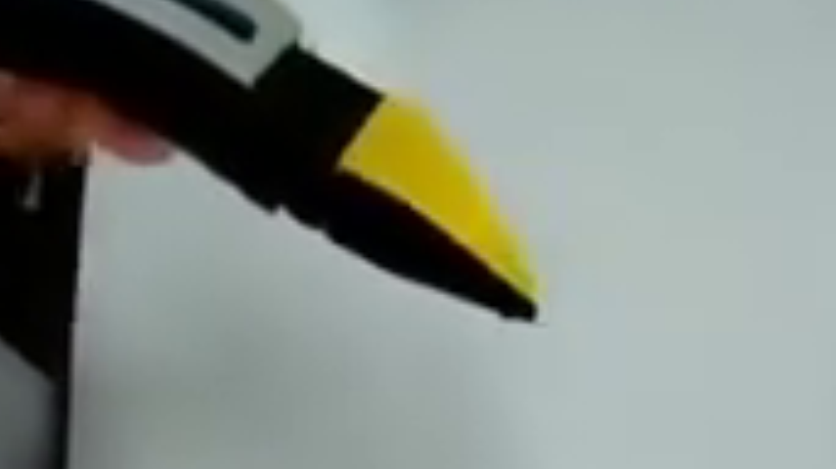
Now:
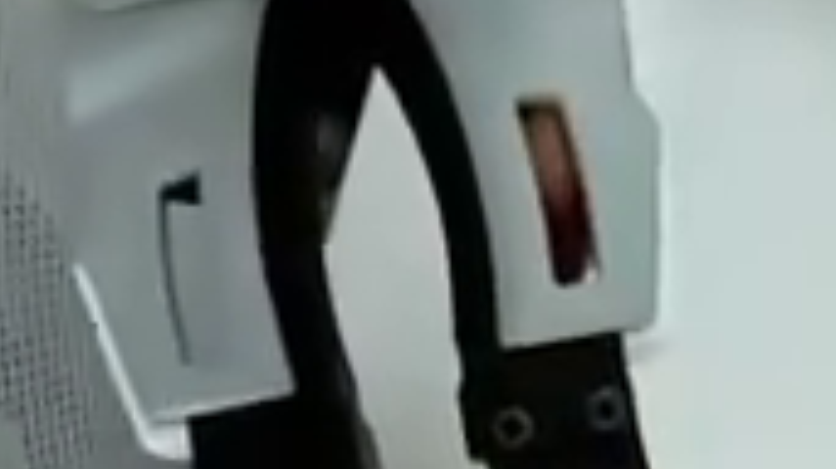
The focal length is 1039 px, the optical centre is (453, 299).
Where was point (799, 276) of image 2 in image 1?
[558, 173]
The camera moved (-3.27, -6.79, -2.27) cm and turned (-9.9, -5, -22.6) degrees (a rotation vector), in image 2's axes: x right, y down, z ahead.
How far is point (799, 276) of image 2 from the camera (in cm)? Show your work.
Match in image 1: (558, 173)
Lens distortion: too large to triangulate
Depth ≈ 34.9 cm
